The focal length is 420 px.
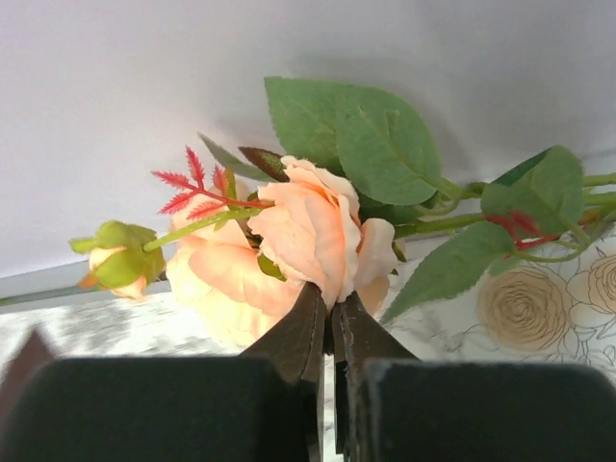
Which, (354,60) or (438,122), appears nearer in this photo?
(354,60)

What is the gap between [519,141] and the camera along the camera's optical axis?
174mm

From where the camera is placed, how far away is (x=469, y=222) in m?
0.189

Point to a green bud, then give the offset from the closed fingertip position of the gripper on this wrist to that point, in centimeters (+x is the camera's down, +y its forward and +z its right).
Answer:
(121,257), offset (-1.1, -0.3, -7.2)

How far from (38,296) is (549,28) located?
16.60 inches

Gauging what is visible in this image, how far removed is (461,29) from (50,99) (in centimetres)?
14.4

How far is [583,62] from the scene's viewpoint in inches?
5.12

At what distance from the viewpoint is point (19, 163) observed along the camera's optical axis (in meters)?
0.199

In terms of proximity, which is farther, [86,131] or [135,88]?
[86,131]

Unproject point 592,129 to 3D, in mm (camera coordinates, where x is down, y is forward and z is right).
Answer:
(-42, 165, 118)

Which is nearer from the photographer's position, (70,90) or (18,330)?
(70,90)

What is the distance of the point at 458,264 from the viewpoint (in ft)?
0.510

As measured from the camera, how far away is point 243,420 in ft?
0.102

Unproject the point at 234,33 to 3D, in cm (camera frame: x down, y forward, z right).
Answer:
(-5.9, 12.5, -2.2)

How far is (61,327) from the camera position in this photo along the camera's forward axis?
13.82 inches

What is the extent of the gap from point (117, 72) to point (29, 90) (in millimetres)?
37

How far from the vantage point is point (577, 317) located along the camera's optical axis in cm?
17.0

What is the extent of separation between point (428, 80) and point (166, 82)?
0.090 meters
